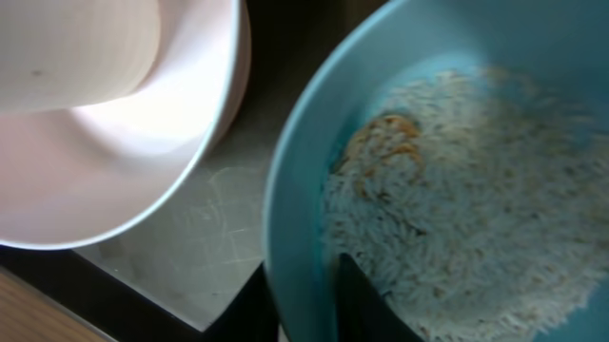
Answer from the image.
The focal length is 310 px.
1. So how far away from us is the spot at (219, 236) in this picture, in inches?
approximately 5.1 inches
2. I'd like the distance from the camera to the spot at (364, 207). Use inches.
approximately 3.9 inches
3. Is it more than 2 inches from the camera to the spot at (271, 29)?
yes
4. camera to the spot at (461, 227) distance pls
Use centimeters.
approximately 10.0 centimeters
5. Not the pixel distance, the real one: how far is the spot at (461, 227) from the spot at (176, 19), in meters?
approximately 0.124 meters
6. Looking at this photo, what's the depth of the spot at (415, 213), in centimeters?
approximately 10.0 centimeters
